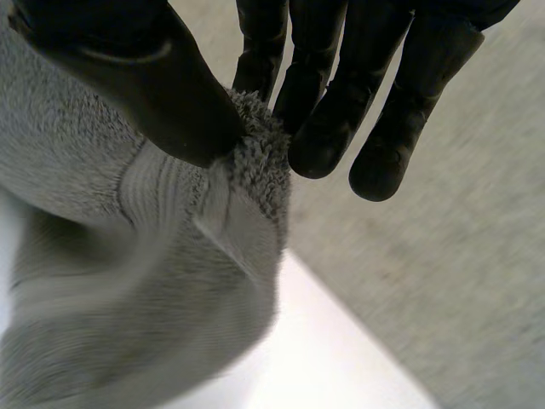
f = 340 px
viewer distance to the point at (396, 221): 0.626 m
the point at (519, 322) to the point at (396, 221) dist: 0.256 m
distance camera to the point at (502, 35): 0.544 m
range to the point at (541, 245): 0.541 m
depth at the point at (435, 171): 0.595 m
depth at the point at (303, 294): 0.600 m
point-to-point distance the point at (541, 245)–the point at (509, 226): 0.053 m
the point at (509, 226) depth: 0.556 m
